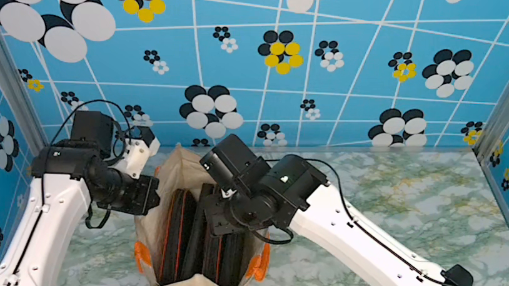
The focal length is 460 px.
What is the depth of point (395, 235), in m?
1.057
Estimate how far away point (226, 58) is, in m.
1.062
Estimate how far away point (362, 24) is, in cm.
98.9
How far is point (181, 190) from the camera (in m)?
0.931
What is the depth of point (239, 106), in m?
1.174
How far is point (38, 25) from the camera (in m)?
0.989
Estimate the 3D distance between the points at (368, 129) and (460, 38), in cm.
31.0
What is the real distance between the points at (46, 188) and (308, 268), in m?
0.621
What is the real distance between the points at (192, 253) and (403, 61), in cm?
66.9
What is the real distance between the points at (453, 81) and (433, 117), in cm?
11.1
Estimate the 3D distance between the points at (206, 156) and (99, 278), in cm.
50.7
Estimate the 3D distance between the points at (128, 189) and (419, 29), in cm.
72.4
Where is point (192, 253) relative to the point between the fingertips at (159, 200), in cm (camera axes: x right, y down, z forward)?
6.2, 9.6, -1.4
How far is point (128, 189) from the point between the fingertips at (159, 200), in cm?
12.3
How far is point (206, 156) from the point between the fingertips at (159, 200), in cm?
25.3
